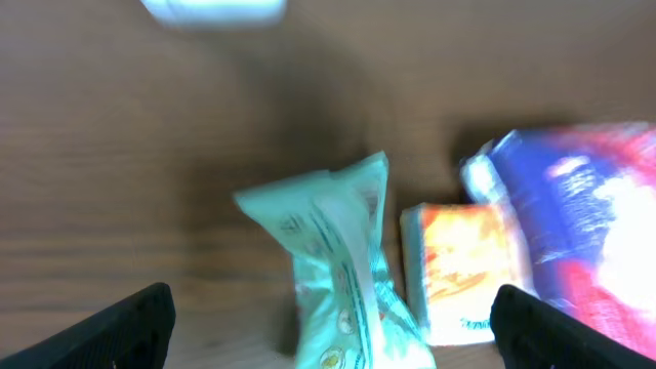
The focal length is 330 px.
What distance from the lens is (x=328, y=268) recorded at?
0.160 metres

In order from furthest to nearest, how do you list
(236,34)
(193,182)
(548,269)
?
(236,34), (193,182), (548,269)

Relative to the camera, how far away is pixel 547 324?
0.073m

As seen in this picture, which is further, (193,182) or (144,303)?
(193,182)

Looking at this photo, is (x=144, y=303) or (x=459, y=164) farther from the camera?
(x=459, y=164)

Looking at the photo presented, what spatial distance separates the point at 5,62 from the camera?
0.181 m

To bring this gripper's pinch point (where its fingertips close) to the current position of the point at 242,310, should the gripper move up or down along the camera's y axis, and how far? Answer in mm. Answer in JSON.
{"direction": "down", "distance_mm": 32}

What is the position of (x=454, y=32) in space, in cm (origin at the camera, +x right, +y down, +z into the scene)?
(9.6, -11.9, 25.7)

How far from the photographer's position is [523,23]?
0.276 m

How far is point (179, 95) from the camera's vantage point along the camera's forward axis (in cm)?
19.7

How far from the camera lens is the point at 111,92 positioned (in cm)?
18.9

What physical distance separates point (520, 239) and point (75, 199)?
233 millimetres

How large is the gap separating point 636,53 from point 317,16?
0.289 meters

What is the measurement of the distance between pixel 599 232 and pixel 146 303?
0.197 m

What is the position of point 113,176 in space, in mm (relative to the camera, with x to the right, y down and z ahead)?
(-118, -5, 178)

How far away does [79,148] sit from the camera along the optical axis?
17.8 cm

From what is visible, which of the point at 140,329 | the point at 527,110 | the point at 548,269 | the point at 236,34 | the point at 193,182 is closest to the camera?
the point at 140,329

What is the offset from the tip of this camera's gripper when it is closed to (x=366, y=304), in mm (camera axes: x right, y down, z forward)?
(16, 17, 45)

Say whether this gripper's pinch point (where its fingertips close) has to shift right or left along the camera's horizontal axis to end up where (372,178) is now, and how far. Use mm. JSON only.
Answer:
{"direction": "right", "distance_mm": 24}

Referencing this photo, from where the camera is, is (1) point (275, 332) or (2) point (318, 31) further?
(2) point (318, 31)

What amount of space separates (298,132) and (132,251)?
0.370 ft

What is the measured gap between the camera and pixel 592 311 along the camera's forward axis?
153 millimetres

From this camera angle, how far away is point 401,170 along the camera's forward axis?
0.217 meters

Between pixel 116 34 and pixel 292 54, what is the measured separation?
0.349 ft

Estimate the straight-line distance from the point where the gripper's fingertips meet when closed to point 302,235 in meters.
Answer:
0.064

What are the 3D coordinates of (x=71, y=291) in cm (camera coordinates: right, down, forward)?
(-12.7, 5.2, 16.1)

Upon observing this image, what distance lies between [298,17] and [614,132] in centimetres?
21.1
